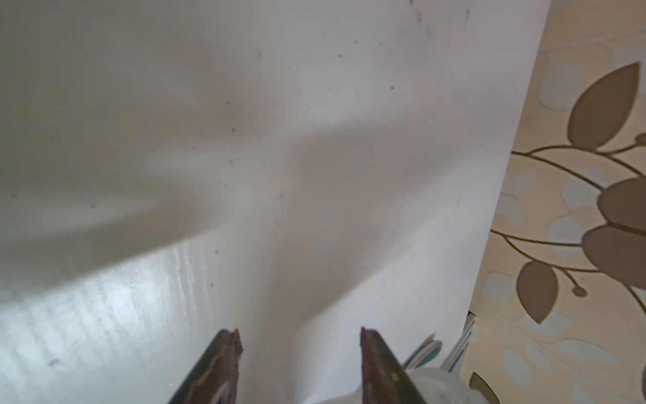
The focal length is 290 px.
**What's the depth to the point at (304, 8)? Reply in plain English.**
That's 11.4 cm.

**Judging from the image, how far is the point at (360, 293) from the point at (328, 29)? Reply in plain English.**
The distance is about 17.6 cm.

**Range to the point at (531, 289)? Reply in plain English.**
I'd estimate 55.0 cm.

**What's the depth of the point at (137, 91) in this frame? Reply in plain English.**
The depth is 8.2 cm.

**In this photo, does the point at (489, 364) lie less than 100 cm from the point the shot was taken from? Reply YES or NO.**
YES

